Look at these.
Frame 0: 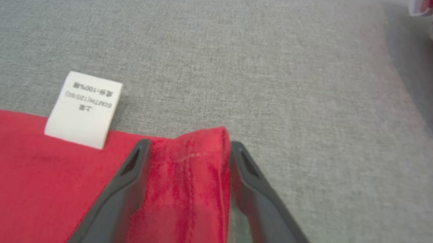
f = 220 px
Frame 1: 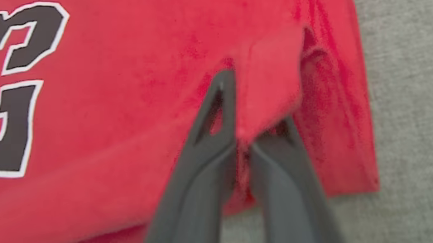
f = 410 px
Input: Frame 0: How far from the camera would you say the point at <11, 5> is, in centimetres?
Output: 14.8
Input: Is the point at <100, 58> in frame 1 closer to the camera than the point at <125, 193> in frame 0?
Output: No.
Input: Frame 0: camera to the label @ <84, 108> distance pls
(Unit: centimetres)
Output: 9.0
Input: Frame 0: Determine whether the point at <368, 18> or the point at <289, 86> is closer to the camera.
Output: point at <289, 86>
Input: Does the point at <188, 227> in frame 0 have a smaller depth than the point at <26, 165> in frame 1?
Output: Yes.
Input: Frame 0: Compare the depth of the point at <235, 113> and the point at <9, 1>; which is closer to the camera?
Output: point at <235, 113>
